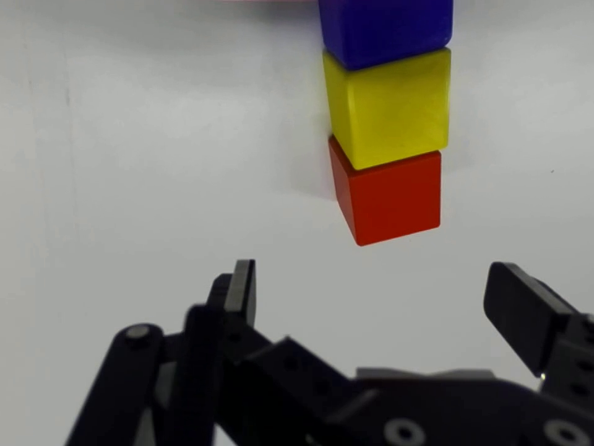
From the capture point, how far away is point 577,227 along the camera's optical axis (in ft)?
1.11

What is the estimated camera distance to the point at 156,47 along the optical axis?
215 millimetres

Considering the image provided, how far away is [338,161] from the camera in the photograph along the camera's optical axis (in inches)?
9.37

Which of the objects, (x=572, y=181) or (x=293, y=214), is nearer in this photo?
(x=293, y=214)

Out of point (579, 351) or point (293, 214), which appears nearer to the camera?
point (579, 351)

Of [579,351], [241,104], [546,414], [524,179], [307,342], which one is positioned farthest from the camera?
[307,342]

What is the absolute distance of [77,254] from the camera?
276mm

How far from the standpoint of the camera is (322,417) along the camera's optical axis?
0.07m

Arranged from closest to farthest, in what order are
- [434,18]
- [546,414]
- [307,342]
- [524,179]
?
[546,414]
[434,18]
[524,179]
[307,342]

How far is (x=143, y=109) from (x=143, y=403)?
0.610 feet

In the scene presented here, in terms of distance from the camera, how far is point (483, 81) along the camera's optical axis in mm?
256

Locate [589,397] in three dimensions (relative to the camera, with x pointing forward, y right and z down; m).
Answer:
(0.083, 0.056, 0.034)

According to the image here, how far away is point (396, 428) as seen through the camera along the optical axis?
0.07 m

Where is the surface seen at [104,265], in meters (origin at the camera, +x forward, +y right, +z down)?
(0.284, -0.130, 0.029)

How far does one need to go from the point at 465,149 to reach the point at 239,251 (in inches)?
6.55

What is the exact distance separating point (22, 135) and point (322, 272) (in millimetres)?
211

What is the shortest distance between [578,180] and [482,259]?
0.09 m

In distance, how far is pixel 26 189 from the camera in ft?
0.81

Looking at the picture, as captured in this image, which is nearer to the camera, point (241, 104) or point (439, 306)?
point (241, 104)

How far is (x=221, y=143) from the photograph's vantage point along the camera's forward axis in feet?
0.82

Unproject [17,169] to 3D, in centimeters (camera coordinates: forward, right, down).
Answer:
(23.8, -16.0, -3.1)

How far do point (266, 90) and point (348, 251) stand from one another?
13.3 cm

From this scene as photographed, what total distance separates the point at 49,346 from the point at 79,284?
69 mm
